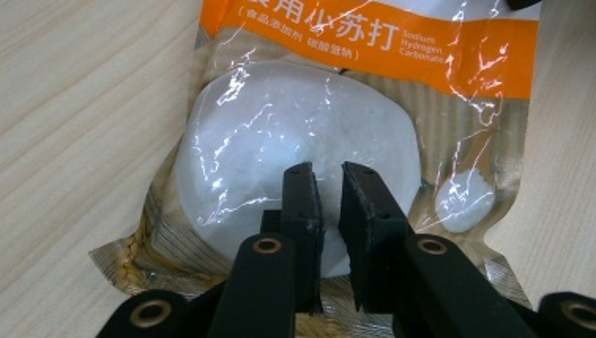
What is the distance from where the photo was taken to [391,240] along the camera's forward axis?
7.4cm

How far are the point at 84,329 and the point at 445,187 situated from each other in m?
0.142

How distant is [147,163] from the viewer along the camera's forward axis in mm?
145

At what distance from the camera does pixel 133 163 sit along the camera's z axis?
144 millimetres

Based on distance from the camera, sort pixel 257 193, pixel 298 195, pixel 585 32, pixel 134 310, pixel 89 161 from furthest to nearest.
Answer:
pixel 585 32 → pixel 89 161 → pixel 257 193 → pixel 298 195 → pixel 134 310

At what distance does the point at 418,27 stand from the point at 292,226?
12.6 centimetres

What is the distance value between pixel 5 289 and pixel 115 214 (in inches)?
1.72

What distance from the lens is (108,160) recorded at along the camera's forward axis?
144 millimetres

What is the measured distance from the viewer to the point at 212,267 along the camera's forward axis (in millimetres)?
99

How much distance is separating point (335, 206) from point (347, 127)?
0.041m

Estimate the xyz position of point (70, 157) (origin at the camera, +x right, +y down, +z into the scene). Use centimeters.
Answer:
(-9.6, -0.5, 14.3)

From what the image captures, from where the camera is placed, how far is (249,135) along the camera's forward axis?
0.410 feet

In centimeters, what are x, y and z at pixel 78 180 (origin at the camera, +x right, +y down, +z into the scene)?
(-9.0, 0.5, 13.9)

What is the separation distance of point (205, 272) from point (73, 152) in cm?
8.9

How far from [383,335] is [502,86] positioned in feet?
0.368

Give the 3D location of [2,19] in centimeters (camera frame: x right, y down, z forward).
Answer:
(-14.5, -7.3, 16.7)

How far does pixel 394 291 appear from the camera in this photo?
74 millimetres

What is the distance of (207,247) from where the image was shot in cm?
10.1

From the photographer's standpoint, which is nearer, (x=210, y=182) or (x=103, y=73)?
(x=210, y=182)

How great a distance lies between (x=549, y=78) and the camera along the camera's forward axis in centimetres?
18.1

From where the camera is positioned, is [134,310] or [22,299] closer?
[134,310]

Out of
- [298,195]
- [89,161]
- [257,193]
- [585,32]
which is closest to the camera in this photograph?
[298,195]

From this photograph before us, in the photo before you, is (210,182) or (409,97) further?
(409,97)
